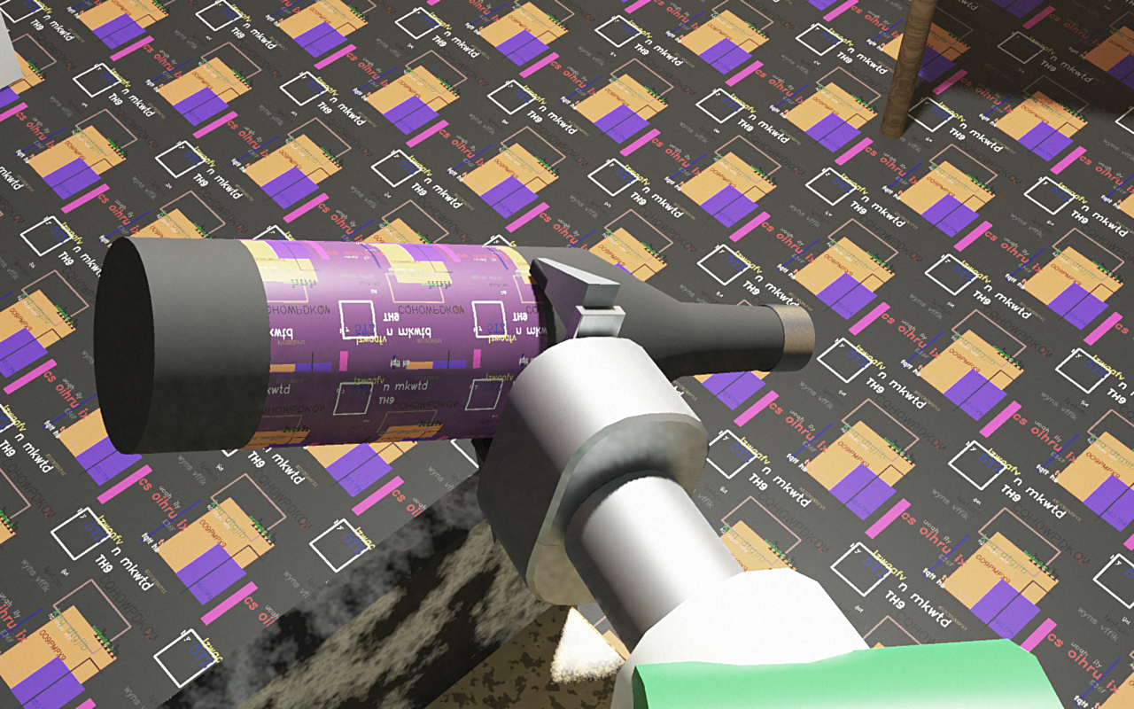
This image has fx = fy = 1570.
Between pixel x=995, y=221 and the bottle at x=367, y=339, the greater distance from the camera belongs to pixel x=995, y=221.
Along the camera's viewing axis, pixel x=786, y=159 is 6.1 ft out.
The distance separating pixel x=995, y=221 and the bottle at x=367, y=339 is roughly 4.5 ft.
From the lens, pixel x=777, y=341 is about 2.2 ft away.
Pixel x=808, y=367 and pixel x=282, y=357 are 3.9 ft apart.
